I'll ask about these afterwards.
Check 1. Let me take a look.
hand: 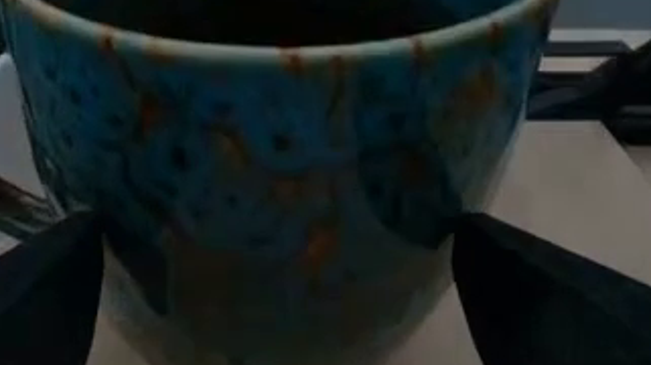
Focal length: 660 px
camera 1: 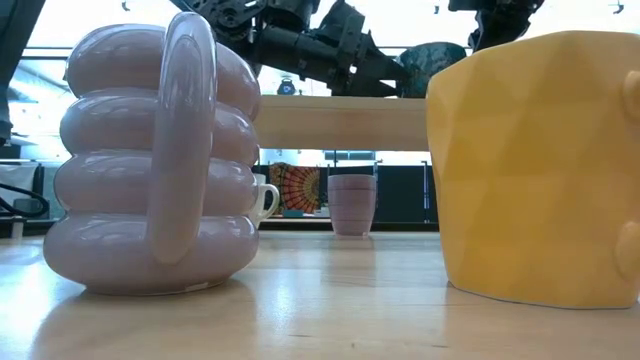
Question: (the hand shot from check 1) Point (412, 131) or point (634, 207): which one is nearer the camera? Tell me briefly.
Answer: Point (412, 131) is the nearer one.

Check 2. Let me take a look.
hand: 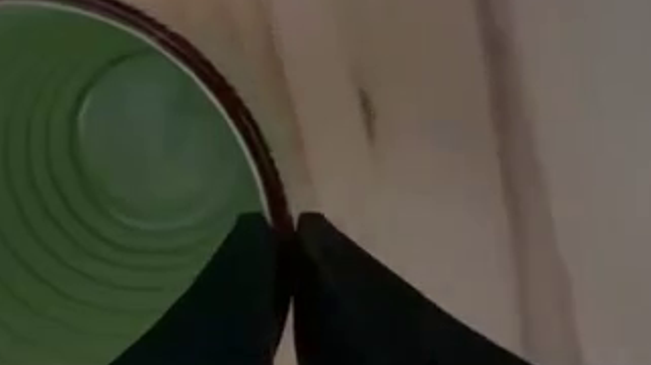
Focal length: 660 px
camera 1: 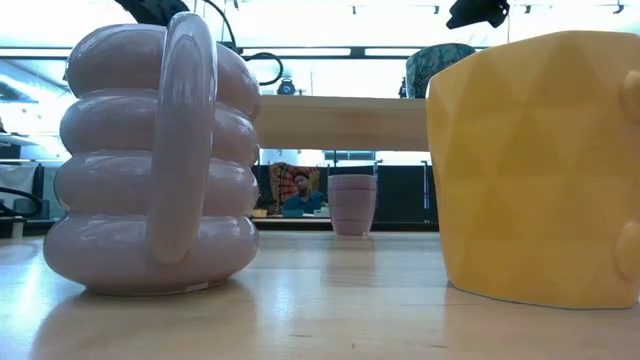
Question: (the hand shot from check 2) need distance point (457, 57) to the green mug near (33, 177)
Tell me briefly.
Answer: 12.3cm

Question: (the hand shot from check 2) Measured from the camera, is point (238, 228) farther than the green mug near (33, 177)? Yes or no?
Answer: no

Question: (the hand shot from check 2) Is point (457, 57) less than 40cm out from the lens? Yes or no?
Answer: yes

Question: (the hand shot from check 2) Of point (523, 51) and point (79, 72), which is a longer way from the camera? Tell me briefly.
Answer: Point (523, 51), I'd say.

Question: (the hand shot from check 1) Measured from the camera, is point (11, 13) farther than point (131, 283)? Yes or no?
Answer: no

